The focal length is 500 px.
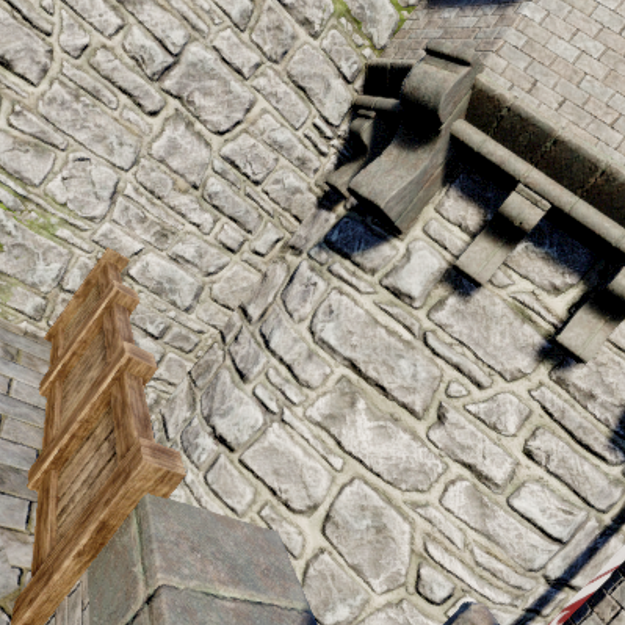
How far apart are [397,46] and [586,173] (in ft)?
8.25

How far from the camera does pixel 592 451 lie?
4441 millimetres

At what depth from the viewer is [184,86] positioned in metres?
4.93

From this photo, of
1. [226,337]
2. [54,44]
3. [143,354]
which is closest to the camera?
[143,354]

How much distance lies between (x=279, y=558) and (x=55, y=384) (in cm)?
275

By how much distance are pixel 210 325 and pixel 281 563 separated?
12.2ft

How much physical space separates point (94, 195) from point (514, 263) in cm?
410

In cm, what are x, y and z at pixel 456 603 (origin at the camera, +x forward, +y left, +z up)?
(464, -134, -273)

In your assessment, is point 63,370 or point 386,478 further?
point 386,478

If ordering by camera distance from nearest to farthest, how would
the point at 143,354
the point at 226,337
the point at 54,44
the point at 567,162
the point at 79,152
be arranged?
the point at 143,354 → the point at 567,162 → the point at 54,44 → the point at 79,152 → the point at 226,337

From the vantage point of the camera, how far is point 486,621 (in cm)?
143

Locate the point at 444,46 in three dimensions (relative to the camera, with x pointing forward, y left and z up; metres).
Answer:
(4.22, -1.09, 2.20)

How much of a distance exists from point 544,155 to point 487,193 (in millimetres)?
581

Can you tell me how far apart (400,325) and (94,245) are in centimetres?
324

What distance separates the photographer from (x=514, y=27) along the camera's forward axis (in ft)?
13.7

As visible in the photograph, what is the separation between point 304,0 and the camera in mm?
5040

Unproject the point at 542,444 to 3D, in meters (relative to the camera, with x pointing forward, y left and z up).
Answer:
(4.46, -2.04, -1.18)

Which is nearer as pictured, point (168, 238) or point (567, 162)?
point (567, 162)

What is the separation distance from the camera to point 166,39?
4.71 metres

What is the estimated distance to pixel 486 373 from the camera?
4.59 meters

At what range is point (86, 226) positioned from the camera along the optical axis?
5.10 meters

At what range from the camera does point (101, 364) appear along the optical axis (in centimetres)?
397

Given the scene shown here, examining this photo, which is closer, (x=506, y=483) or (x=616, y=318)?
(x=616, y=318)
